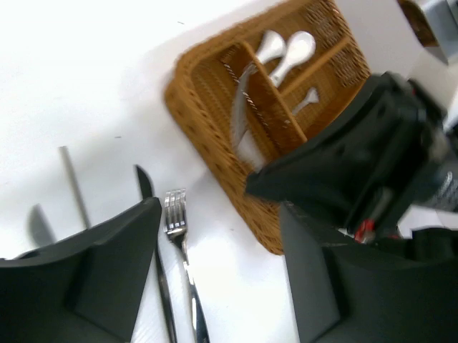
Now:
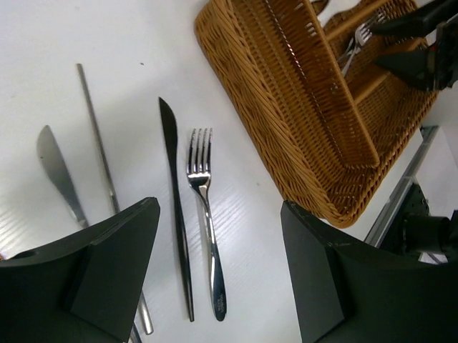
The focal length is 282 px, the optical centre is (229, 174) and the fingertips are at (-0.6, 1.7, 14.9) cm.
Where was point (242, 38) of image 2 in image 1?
[204, 111]
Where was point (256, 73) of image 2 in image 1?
[218, 139]
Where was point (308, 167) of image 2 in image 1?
[270, 210]
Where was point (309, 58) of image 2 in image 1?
[268, 112]
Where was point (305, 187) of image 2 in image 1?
[273, 228]
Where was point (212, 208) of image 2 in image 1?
[190, 257]
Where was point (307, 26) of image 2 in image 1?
[263, 86]
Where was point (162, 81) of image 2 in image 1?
[137, 149]
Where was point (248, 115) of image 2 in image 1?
[218, 171]
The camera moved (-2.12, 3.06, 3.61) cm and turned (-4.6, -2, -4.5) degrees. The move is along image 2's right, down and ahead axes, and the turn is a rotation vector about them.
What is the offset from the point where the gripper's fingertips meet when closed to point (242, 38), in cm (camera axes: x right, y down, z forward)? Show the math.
Match in image 1: (204, 111)
Lens distortion: small
Without the rotation = (204, 111) rotated by (4.6, 2, 4.5) degrees = (219, 85)
Shift in y = 85 − 38 = 47 px
Pixels from centre = 85 − 174 = -89 px
Depth = (focal length × move down − pixels from centre × move ahead) / shift = (282 × 3.06 − (-89) × 3.61) / 47 = (862.92 − (-321.29)) / 47 = 1184.21 / 47 = 25.2 cm
Right of the camera = (x − centre x) × depth / focal length = (242 − 229) × 25.2 / 282 = 1.2 cm
Down from the camera = (y − centre y) × depth / focal length = (38 − 174) × 25.2 / 282 = -12.2 cm
From the fingertips = (right, down, depth) − fingertips = (1.2, -12.2, 25.2) − (-0.6, 1.7, 14.9) = (1.8, -13.9, 10.3) cm
Between the fingers? no
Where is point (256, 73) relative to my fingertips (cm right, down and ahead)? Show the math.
Match in image 1: (218, 139)
Lens distortion: small
Without the rotation = (218, 139) rotated by (4.6, 2, 4.5) degrees = (231, 115)
Shift in y = 115 − 73 = 42 px
Pixels from centre = 115 − 174 = -59 px
Depth = (focal length × move down − pixels from centre × move ahead) / shift = (282 × 3.06 − (-59) × 3.61) / 42 = (862.92 − (-212.99)) / 42 = 1075.91 / 42 = 25.6 cm
Right of the camera = (x − centre x) × depth / focal length = (256 − 229) × 25.6 / 282 = 2.5 cm
Down from the camera = (y − centre y) × depth / focal length = (73 − 174) × 25.6 / 282 = -9.2 cm
From the fingertips = (right, down, depth) − fingertips = (2.5, -9.2, 25.6) − (-0.6, 1.7, 14.9) = (3.1, -10.9, 10.7) cm
Between the fingers? no
